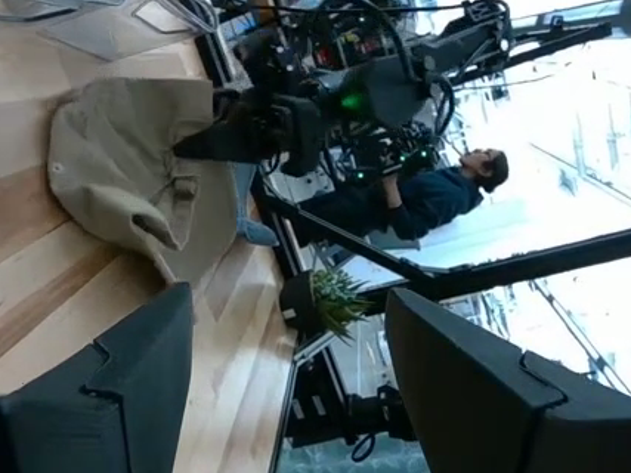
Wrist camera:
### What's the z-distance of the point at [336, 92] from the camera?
Approximately 46.2 cm.

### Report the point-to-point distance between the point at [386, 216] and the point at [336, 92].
Roughly 202.4 cm.

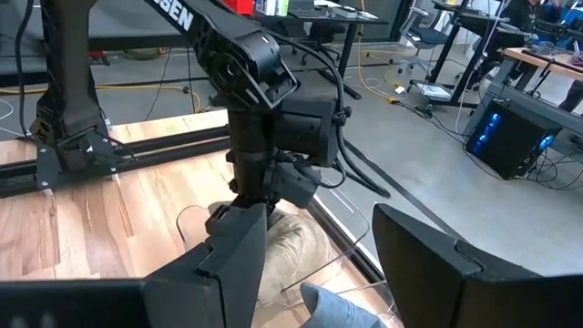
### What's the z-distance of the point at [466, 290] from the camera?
Approximately 5.8 cm.

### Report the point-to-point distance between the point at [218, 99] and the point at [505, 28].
Roughly 317.3 cm.

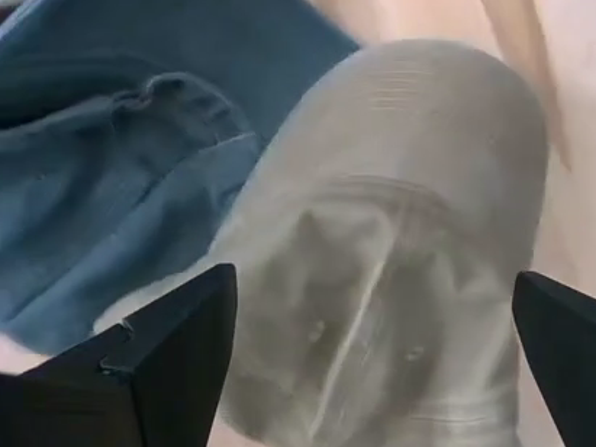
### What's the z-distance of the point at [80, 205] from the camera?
Approximately 24.5 cm.

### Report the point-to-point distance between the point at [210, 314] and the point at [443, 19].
Roughly 24.6 cm.

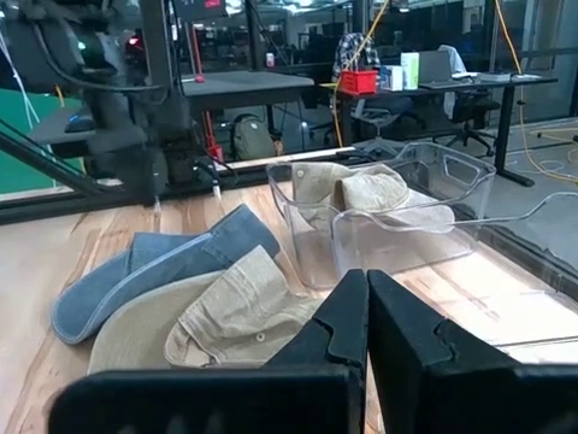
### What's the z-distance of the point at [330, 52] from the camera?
Approximately 383.5 cm.

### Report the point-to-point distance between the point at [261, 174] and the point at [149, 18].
Roughly 32.2 cm.

